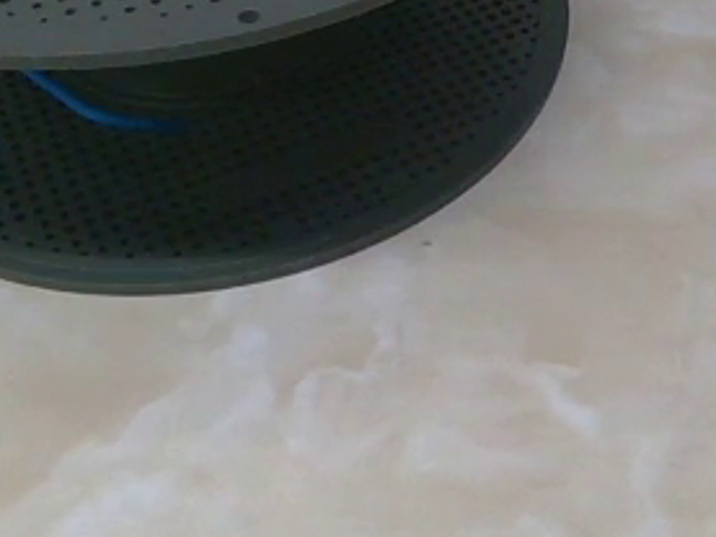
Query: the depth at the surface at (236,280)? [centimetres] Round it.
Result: 22
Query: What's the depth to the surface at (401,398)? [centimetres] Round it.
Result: 20
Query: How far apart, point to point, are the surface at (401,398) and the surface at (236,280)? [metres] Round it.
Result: 0.05
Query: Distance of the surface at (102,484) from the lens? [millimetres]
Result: 195
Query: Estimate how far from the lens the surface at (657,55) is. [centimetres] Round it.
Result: 26
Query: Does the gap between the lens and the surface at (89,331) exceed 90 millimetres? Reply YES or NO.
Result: YES
